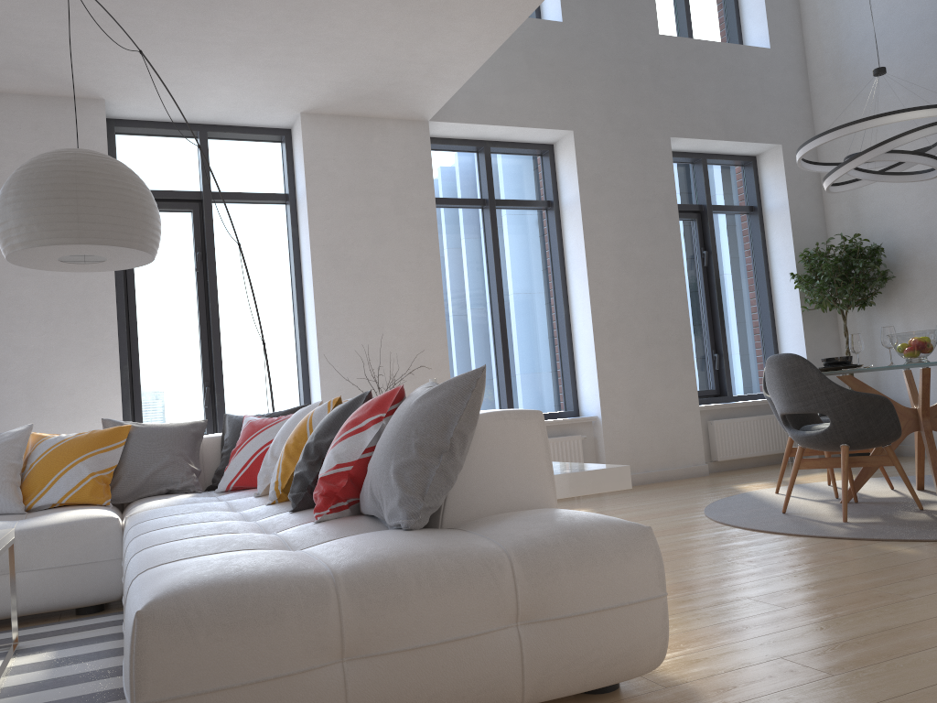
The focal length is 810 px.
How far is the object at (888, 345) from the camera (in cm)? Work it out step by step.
Edge pixels: (892, 326), (890, 364)
Actual span: about 21.1 cm
Apparent span = sqrt((892 - 890)^2 + (364 - 326)^2) = 38 px
Distance = focal length * actual span / apparent span = 810 * 21.1 / 38 = 449.8 cm
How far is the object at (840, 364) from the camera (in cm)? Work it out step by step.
Edge pixels: (819, 369), (860, 364)
Actual span: about 22.7 cm
Apparent span = sqrt((860 - 819)^2 + (369 - 364)^2) = 41 px
Distance = focal length * actual span / apparent span = 810 * 22.7 / 41 = 448.5 cm
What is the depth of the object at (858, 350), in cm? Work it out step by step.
Edge pixels: (856, 333), (858, 366)
Actual span: about 20.3 cm
Apparent span = sqrt((858 - 856)^2 + (366 - 333)^2) = 33 px
Distance = focal length * actual span / apparent span = 810 * 20.3 / 33 = 498.3 cm
